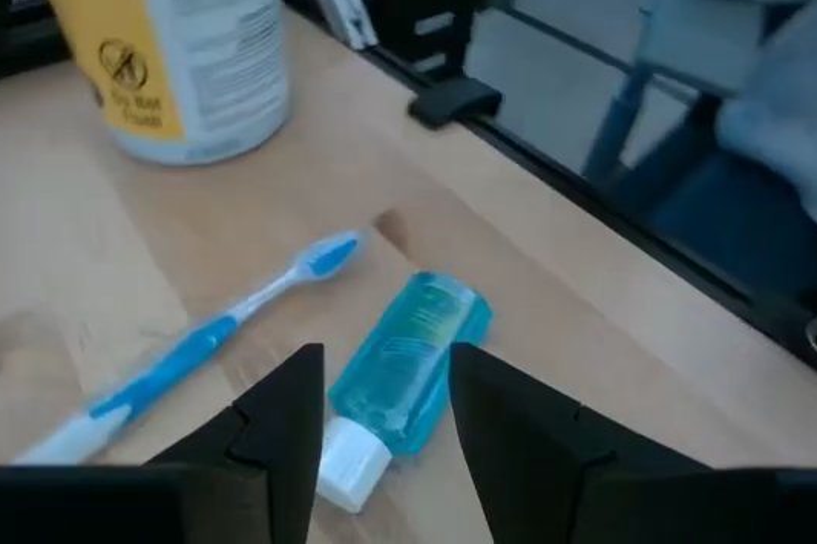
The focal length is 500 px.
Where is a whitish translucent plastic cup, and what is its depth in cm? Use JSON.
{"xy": [173, 69], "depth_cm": 22.4}
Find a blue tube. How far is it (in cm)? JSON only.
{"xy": [406, 360], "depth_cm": 16.7}
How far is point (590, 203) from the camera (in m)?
0.246
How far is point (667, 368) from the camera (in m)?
0.189
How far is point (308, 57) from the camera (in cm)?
34.2
